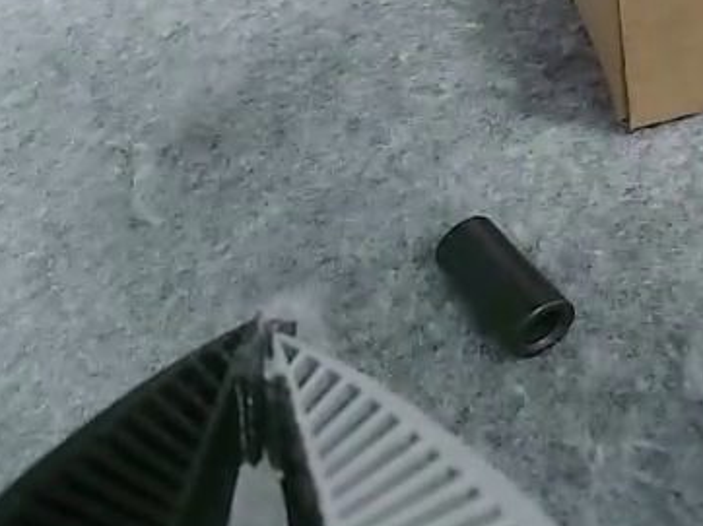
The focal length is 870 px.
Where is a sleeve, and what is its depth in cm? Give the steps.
Pixel: (507, 290)
Edge pixels: (445, 234), (555, 344)
Size in pixels = sqrt((555 - 445)^2 + (344 - 234)^2) = 156 px
Actual size ≈ 3.7 cm
Distance from the camera = focal length * actual size / size in pixels = 870 * 3.7 / 156 = 20.6 cm
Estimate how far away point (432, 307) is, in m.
0.223
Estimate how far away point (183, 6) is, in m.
0.356
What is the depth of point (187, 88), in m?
0.319
